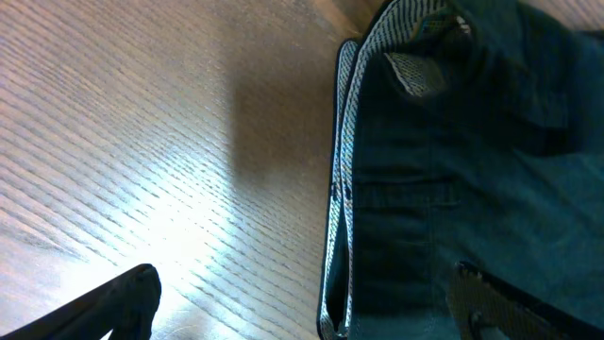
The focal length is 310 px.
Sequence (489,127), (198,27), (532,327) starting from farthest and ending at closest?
1. (489,127)
2. (198,27)
3. (532,327)

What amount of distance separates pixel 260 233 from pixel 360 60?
11.5 cm

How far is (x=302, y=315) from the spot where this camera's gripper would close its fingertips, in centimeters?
11.7

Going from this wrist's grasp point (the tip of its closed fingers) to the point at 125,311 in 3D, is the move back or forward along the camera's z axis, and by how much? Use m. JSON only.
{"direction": "back", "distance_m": 0.018}

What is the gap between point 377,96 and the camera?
0.174 metres

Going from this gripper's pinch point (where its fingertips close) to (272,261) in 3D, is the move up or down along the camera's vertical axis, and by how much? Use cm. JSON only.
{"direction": "down", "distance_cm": 2.2}

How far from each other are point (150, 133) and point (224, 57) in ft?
0.189

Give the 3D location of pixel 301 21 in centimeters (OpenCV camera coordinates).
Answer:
(-0.2, -8.1, 16.6)

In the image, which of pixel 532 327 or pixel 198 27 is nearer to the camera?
pixel 532 327

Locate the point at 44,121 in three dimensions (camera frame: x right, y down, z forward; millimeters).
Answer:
(-136, -26, 159)

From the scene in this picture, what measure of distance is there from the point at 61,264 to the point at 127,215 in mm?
47

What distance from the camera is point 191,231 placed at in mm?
178

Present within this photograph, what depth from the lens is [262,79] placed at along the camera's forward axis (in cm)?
16.9

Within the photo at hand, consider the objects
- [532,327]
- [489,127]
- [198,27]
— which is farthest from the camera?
[489,127]

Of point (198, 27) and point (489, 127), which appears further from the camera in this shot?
point (489, 127)

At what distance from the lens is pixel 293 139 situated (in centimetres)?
17.7

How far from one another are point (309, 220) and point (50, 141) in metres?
0.147

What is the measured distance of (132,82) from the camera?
16.1 centimetres

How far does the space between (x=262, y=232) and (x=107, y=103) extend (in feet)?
0.362

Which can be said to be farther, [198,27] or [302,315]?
[302,315]

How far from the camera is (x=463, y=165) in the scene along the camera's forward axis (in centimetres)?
18.4

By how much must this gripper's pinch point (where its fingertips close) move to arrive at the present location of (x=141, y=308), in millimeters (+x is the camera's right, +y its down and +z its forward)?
(-45, 5, -10)

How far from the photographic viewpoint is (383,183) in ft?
0.586

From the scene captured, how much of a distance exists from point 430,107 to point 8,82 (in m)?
0.225

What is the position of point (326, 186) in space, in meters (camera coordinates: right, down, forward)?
(0.013, 0.009, 0.184)

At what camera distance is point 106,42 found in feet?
0.512

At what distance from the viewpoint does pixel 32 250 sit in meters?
0.169
